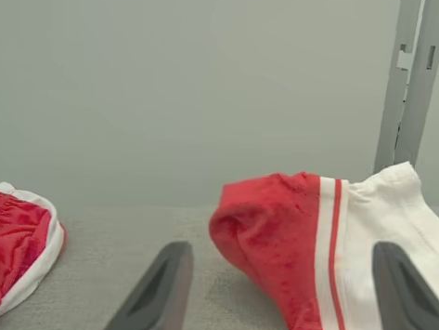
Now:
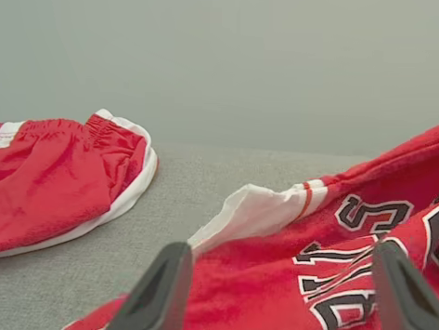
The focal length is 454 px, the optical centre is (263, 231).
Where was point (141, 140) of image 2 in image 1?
[45, 214]
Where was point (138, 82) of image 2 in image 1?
[57, 139]
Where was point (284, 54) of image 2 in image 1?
[206, 103]
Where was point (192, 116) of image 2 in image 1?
[117, 170]
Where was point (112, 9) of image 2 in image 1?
[23, 67]
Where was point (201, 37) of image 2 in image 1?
[120, 91]
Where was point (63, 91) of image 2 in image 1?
out of view
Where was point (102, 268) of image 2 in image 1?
out of view
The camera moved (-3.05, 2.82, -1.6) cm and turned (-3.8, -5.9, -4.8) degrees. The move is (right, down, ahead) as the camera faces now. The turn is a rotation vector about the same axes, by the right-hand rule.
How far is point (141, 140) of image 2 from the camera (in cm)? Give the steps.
Match in image 1: (45, 214)
Lens distortion: small
With the camera's turn undone = (45, 214) rotated by (3.8, 5.9, 4.8) degrees = (102, 169)
Shift in x = 102 − 141 = -39 px
Pixels from centre = 102 − 263 = -161 px
Depth = (focal length × move right − pixels from centre × move ahead) / shift = (454 × (-3.05) − (-161) × (-1.6)) / (-39) = (-1384.7 − 257.6) / (-39) = -1642.3 / (-39) = 42.1 cm
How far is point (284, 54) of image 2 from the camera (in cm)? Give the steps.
Match in image 1: (206, 103)
Lens distortion: small
With the camera's turn undone = (206, 103) rotated by (3.8, 5.9, 4.8) degrees = (265, 68)
Shift in x = 265 − 284 = -19 px
Pixels from centre = 265 − 263 = 2 px
Depth = (focal length × move right − pixels from centre × move ahead) / shift = (454 × (-3.05) − 2 × (-1.6)) / (-19) = (-1384.7 − (-3.2)) / (-19) = -1381.5 / (-19) = 72.7 cm
